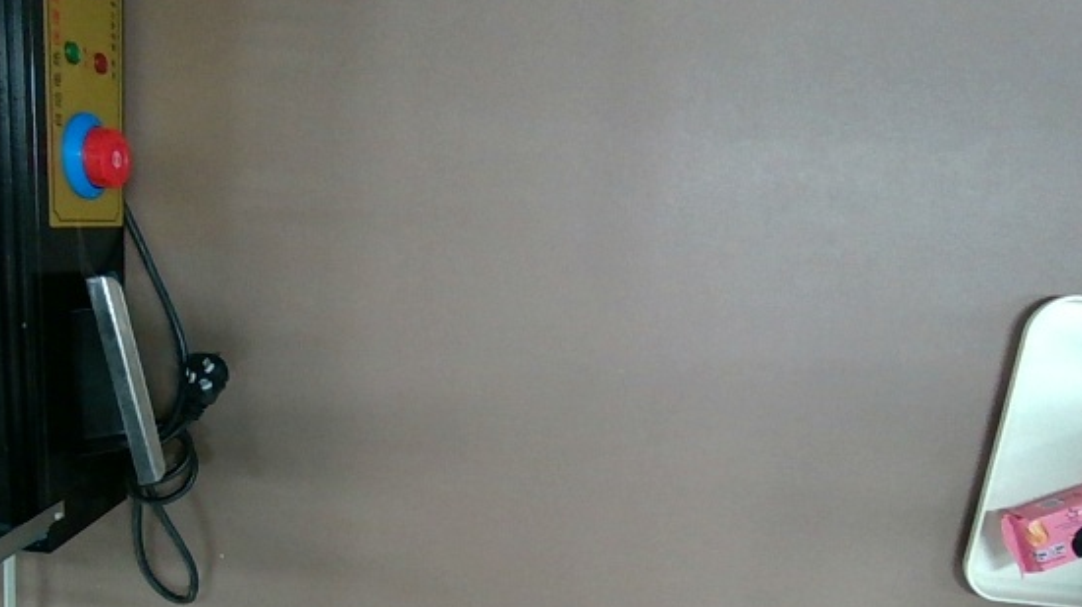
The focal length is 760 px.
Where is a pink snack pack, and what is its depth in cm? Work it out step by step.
Pixel: (1063, 527)
Edge pixels: (1059, 492), (1081, 556)
Size in pixels = √((1081 - 1059)² + (556 - 492)²) = 68 px
True size ≈ 4.9 cm
Distance = focal length · true size / size in pixels = 760 · 4.9 / 68 = 54.8 cm
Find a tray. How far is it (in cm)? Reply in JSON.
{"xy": [1049, 462], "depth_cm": 61.5}
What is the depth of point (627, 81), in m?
0.567
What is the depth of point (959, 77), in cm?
55.9
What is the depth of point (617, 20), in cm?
55.8
